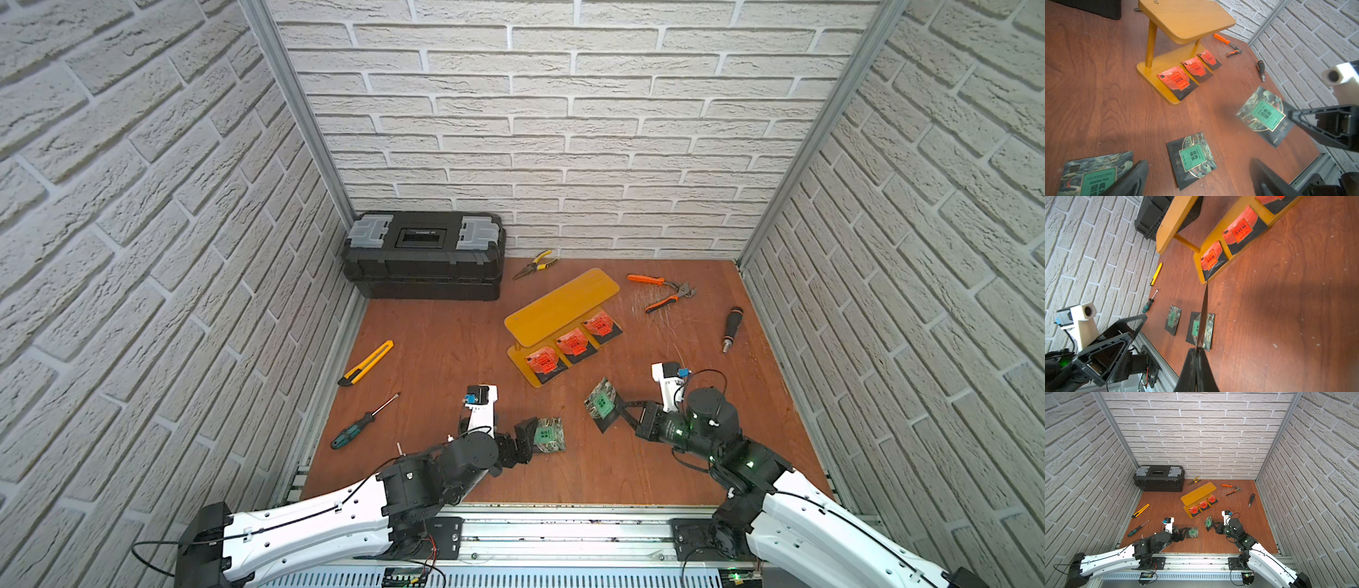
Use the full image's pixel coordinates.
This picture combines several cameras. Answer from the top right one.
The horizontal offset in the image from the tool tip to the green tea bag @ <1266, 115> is 12.3cm right.
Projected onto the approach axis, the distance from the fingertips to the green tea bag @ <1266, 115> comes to 10.8cm.
